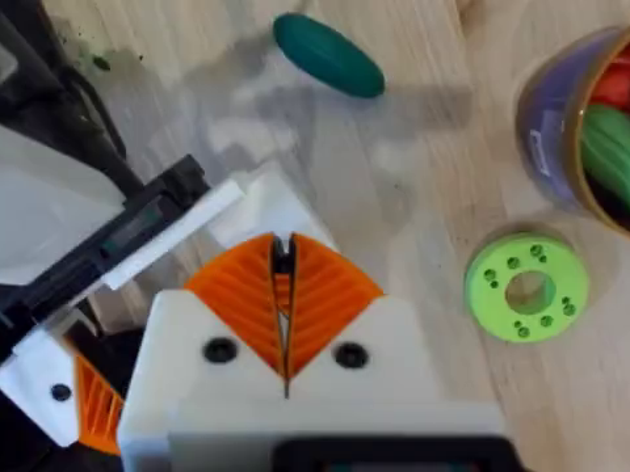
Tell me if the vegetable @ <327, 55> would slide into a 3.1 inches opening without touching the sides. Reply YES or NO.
YES
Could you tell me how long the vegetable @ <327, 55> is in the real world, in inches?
Approximately 3.6 inches
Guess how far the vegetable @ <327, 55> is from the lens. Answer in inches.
Approximately 12.9 inches
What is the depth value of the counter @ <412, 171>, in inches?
Approximately 14.7 inches
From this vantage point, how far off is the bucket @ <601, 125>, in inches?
Approximately 11.1 inches
